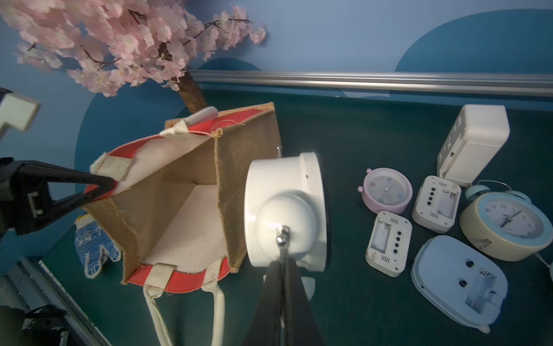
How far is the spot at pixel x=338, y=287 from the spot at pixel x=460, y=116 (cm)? 34.7 cm
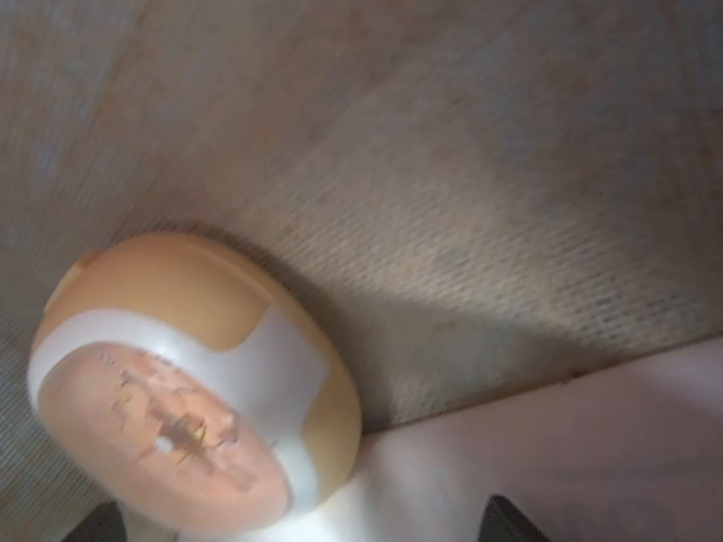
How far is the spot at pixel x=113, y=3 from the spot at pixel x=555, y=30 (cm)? 8.5 cm
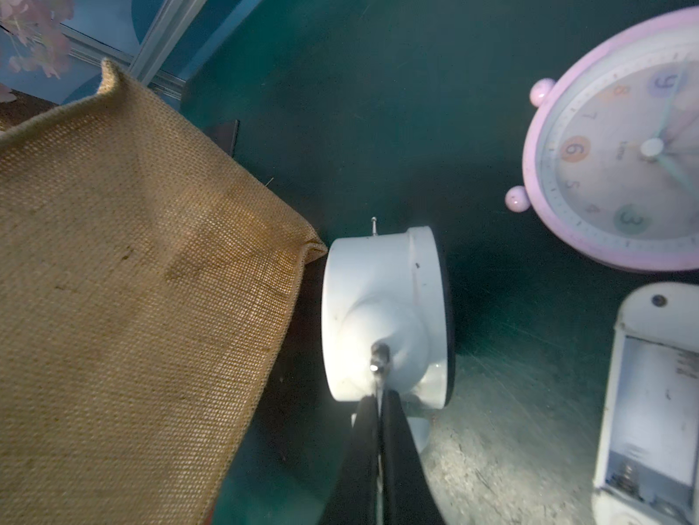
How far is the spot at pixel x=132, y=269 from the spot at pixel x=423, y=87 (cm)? 21.3 cm
